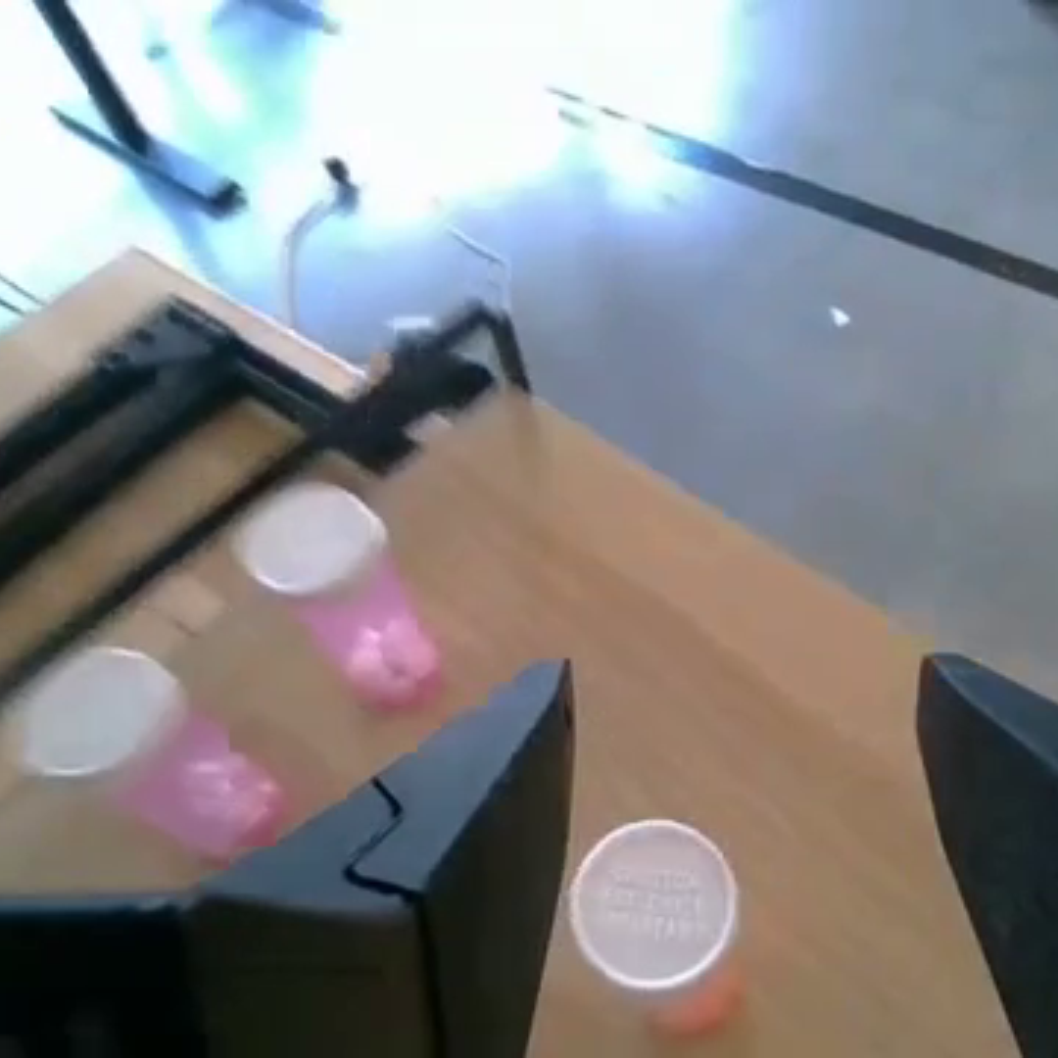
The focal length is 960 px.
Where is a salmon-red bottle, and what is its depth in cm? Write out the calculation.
Position in the image: (659, 912)
Opposite edges: (575, 934), (737, 924)
Apparent size = √((737 − 575)² + (934 − 924)²) = 162 px
Physical size ≈ 2.5 cm
Distance from the camera = focal length × physical size / apparent size = 960 × 2.5 / 162 = 14.8 cm
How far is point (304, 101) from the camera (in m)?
2.311
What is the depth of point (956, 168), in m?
1.915
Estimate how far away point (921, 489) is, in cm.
146.6
